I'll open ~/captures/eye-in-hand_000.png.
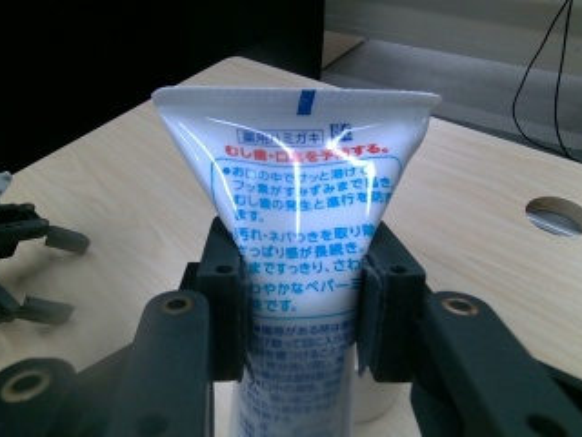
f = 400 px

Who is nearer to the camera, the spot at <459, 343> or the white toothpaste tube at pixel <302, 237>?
the spot at <459, 343>
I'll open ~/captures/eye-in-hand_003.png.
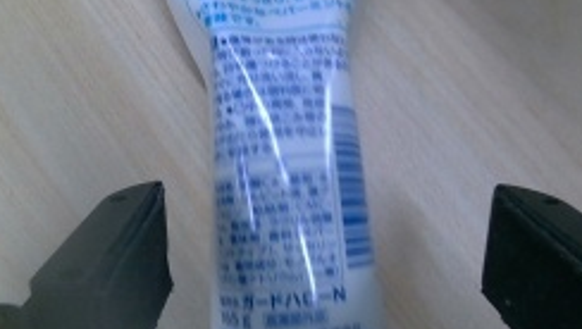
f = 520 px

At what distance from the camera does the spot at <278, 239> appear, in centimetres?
9.5 centimetres
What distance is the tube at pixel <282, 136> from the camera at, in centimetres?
10.1 centimetres
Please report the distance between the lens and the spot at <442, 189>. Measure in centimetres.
13.7 centimetres
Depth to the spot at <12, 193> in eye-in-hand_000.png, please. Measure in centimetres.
48.9 centimetres
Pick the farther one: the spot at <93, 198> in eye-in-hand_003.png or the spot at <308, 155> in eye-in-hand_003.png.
the spot at <93, 198> in eye-in-hand_003.png
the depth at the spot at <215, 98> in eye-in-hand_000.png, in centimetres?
8.1 centimetres
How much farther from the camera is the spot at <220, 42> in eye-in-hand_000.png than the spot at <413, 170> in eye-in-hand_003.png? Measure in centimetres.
109.7 centimetres
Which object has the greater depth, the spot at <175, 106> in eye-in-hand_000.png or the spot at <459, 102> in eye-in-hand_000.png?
the spot at <459, 102> in eye-in-hand_000.png
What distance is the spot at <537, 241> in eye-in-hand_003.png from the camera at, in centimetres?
8.2 centimetres
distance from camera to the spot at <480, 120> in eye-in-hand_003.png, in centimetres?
13.9 centimetres
